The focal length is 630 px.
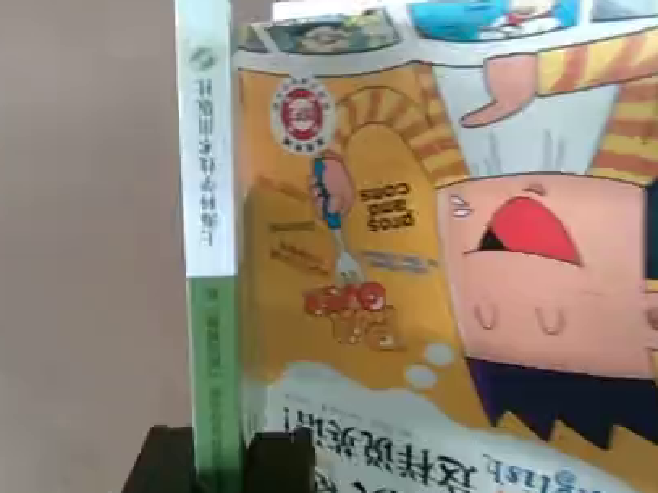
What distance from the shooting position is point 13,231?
42.9 centimetres

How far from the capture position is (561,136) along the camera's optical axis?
192 mm

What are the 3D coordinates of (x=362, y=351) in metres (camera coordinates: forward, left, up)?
(0.250, -0.013, -0.042)

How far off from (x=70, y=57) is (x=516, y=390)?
0.29 m

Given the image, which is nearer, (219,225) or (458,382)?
(219,225)

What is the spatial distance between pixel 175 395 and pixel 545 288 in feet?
0.79

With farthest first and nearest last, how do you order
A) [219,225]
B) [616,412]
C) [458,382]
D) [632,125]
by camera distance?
[458,382] > [616,412] > [632,125] > [219,225]

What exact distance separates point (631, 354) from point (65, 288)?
1.129ft

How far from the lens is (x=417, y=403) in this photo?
241 mm

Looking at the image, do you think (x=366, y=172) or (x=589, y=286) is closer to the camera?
(x=589, y=286)

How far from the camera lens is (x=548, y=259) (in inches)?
7.97

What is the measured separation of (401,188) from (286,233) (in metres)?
0.06

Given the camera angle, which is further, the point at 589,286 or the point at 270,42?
the point at 270,42

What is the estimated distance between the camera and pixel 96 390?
41.8 centimetres

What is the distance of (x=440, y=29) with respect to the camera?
0.667 ft

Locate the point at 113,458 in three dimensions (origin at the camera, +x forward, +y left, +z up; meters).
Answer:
(0.427, 0.153, -0.151)

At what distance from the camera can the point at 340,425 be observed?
265 millimetres

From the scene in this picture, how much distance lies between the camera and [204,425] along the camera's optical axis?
0.12 metres

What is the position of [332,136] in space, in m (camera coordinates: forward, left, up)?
(0.234, -0.001, 0.041)

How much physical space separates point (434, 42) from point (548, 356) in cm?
10.8

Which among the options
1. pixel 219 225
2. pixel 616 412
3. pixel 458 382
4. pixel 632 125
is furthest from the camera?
pixel 458 382

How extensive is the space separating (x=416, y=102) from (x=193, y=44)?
0.12m

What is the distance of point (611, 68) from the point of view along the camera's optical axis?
18.1cm
